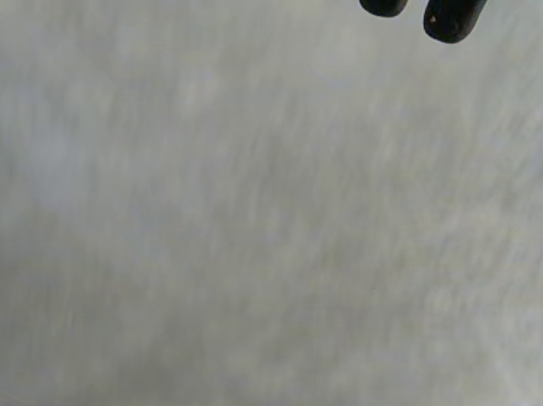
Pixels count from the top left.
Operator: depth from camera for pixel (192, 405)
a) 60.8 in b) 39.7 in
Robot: b)
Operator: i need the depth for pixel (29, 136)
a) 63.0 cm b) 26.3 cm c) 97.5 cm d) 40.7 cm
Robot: a)
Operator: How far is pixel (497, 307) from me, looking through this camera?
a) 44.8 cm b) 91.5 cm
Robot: b)
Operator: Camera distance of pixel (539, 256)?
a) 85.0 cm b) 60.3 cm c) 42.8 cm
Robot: a)
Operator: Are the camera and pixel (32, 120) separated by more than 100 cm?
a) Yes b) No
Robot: b)
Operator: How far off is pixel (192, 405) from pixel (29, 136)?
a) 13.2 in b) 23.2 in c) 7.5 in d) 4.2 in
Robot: b)
